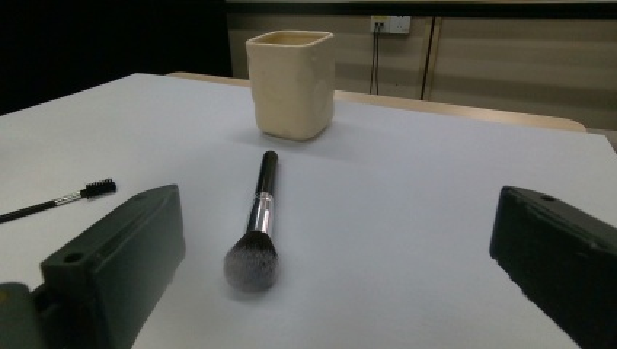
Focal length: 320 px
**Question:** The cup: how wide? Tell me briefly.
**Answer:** About 10 cm, judging by the image.

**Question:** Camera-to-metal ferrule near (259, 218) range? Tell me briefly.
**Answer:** Roughly 24 cm from the viewpoint.

